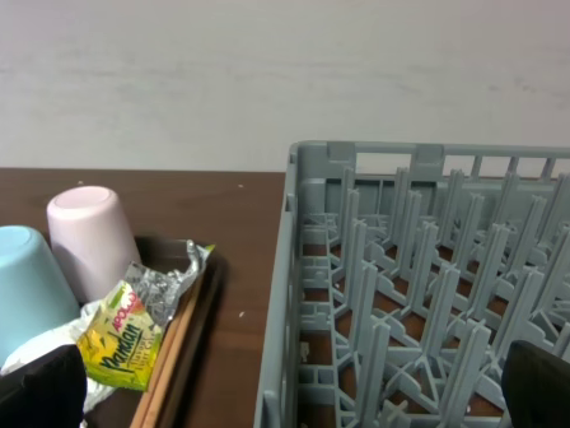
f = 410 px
Turned upside down by a half turn, would the image show the blue cup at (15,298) in its left half? no
Measured horizontally, which is nearer the left border of the photo: the snack wrapper or the blue cup? the blue cup
Turning the image 90 degrees counterclockwise, in which half would the snack wrapper land, top or bottom? bottom
